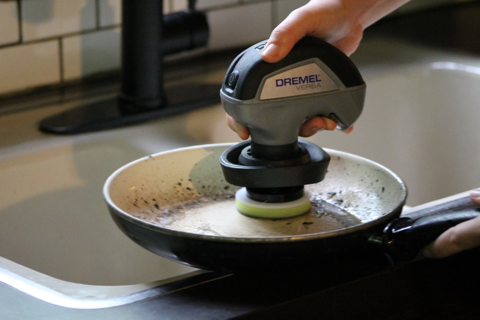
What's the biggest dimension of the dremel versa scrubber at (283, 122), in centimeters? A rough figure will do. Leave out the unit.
17

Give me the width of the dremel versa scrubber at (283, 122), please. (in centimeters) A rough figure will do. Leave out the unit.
12

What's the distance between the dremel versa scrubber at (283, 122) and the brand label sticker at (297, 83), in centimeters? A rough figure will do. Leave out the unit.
4

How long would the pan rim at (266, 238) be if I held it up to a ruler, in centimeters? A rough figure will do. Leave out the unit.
25

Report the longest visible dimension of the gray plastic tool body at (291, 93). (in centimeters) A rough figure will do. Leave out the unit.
13

